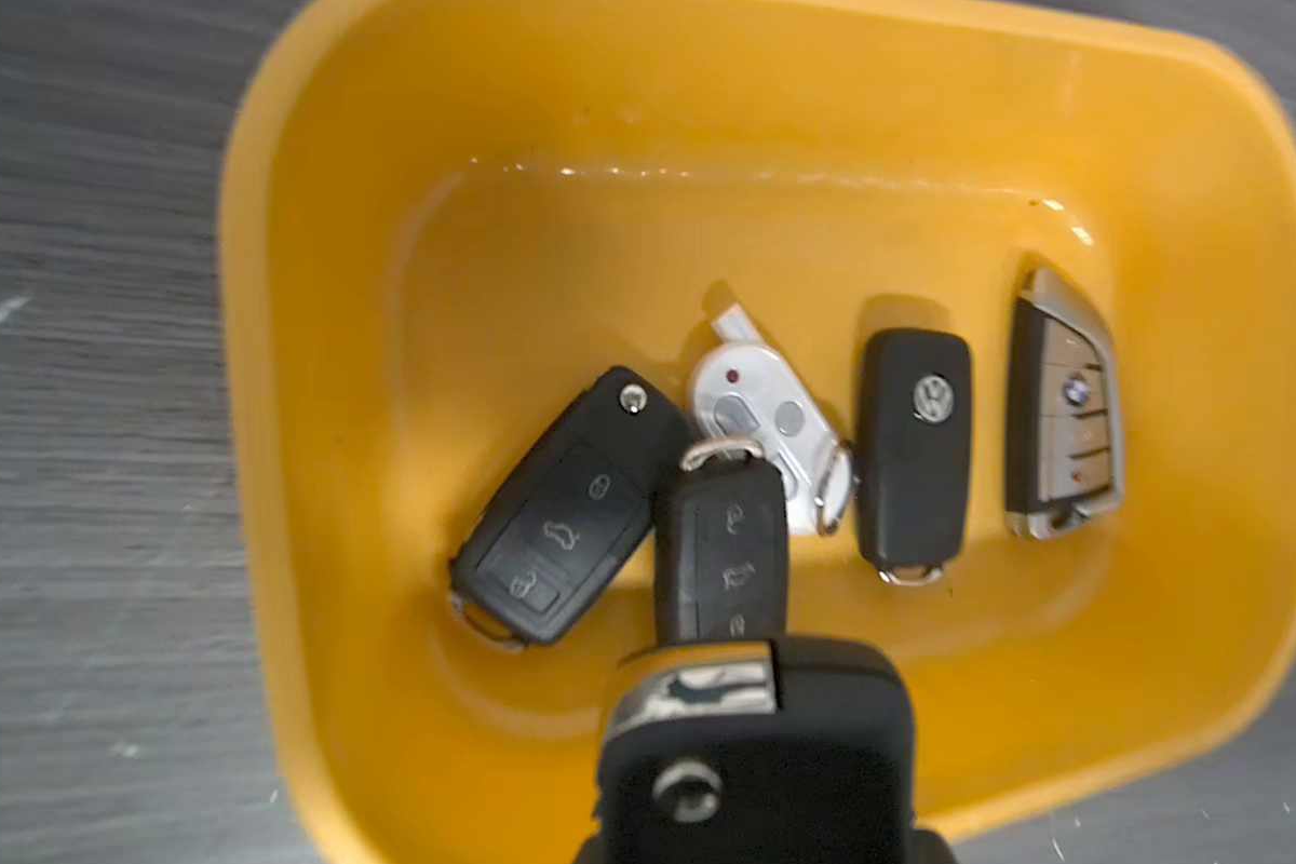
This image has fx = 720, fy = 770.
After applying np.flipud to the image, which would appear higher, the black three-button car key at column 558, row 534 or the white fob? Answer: the black three-button car key
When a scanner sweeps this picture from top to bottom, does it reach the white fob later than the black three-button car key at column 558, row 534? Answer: no
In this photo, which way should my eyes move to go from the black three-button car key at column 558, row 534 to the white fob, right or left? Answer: right
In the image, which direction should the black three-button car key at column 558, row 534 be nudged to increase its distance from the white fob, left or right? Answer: left
